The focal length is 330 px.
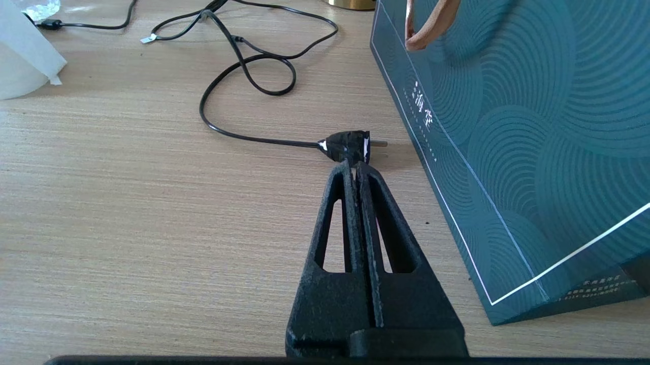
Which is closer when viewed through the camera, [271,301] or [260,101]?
[271,301]

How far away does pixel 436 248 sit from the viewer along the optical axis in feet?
0.811

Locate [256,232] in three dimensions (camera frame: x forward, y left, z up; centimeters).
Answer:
(24.6, 5.3, -3.7)

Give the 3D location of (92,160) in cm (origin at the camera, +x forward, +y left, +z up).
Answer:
(28.2, 20.3, 2.0)

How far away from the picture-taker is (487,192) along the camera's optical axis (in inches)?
7.90

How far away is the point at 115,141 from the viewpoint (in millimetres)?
295

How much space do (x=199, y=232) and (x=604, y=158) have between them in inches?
9.41

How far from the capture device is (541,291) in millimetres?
168

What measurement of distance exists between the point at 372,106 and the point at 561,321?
23.3cm

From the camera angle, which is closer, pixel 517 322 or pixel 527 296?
pixel 527 296

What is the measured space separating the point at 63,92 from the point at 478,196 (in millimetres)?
401

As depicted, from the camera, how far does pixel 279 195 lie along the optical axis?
0.266m

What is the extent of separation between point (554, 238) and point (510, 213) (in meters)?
0.031

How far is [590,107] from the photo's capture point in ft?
0.411

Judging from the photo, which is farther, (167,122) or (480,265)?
(167,122)

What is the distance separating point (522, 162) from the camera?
0.167m

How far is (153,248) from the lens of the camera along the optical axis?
23.6 cm

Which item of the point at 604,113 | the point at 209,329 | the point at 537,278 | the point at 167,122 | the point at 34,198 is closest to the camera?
the point at 604,113

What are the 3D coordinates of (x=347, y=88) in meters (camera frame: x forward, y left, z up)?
(0.344, -0.022, 0.100)

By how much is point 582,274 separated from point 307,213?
0.172 meters

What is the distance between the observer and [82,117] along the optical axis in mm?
312

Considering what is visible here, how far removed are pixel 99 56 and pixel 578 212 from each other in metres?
0.461

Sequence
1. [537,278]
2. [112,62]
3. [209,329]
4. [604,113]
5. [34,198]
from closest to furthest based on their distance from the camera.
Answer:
[604,113], [537,278], [209,329], [34,198], [112,62]
